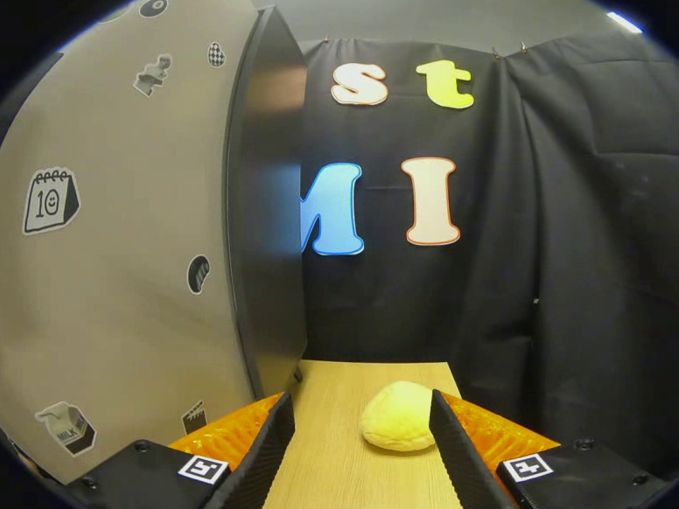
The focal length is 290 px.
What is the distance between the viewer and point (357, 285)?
815mm

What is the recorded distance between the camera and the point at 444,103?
806 mm

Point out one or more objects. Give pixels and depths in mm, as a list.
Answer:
- cabinet door (149,223): 203 mm

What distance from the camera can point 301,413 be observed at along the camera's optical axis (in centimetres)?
51.0

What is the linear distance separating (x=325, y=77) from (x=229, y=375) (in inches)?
40.57

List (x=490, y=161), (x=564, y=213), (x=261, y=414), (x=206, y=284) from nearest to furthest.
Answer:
1. (x=261, y=414)
2. (x=206, y=284)
3. (x=564, y=213)
4. (x=490, y=161)

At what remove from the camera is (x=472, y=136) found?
0.786m

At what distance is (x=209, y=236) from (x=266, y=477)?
27.9 cm

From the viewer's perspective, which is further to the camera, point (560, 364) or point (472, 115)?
point (472, 115)

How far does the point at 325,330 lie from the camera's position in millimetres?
829

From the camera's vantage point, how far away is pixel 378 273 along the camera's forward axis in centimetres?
81.1

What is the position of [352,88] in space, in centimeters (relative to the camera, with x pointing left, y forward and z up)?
(-3.1, 82.3, 66.0)

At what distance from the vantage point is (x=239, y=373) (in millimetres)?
328

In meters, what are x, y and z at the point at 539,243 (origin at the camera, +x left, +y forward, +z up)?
(-0.581, 0.672, 0.052)

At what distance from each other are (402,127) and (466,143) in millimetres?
220

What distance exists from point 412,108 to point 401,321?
0.798m

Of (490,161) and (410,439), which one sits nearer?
(410,439)

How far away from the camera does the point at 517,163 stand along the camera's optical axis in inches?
28.68
